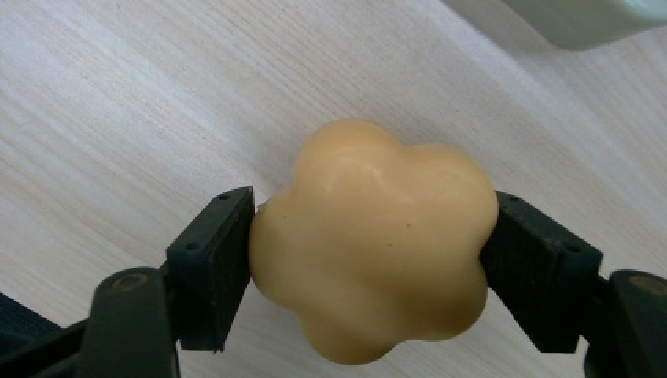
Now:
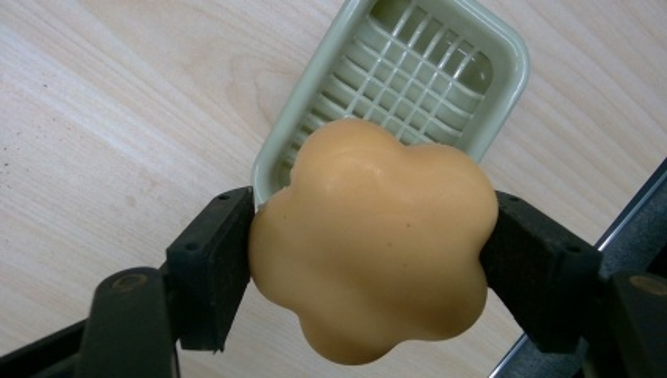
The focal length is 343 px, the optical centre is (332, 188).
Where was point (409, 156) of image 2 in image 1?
moved
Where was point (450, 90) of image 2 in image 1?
out of view
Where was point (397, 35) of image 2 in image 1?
out of view
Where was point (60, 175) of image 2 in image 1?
out of view
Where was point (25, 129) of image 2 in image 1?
out of view
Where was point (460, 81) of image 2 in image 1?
out of view
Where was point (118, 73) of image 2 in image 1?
out of view
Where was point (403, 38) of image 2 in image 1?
out of view
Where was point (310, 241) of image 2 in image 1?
moved
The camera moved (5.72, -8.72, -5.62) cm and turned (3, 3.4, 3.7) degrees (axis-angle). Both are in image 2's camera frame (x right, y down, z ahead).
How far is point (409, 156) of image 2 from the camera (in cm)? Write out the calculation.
In image 1: it moved, so can't triangulate
Depth by eye: about 7.8 cm
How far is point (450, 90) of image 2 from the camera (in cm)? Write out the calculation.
In image 1: out of view, so can't triangulate
Depth by eye: about 16.4 cm
